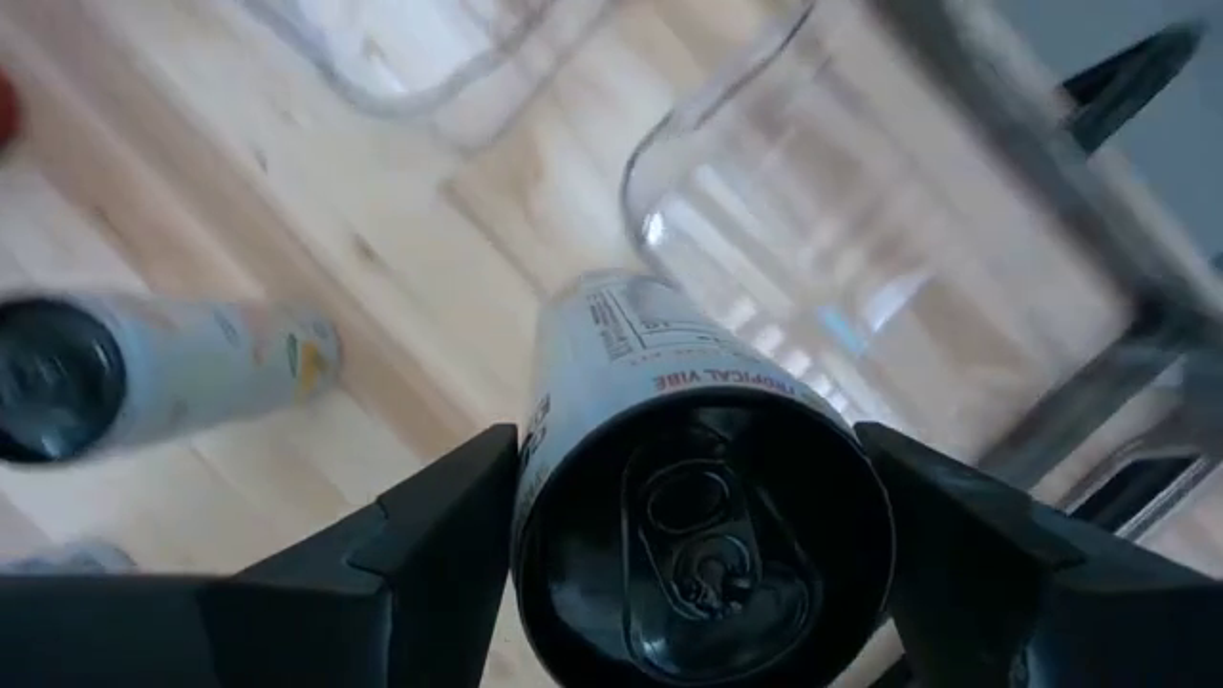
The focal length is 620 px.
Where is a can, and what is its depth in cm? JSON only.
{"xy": [134, 369], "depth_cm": 19.1}
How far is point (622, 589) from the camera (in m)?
0.088
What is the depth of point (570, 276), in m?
0.343
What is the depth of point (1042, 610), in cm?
6.2
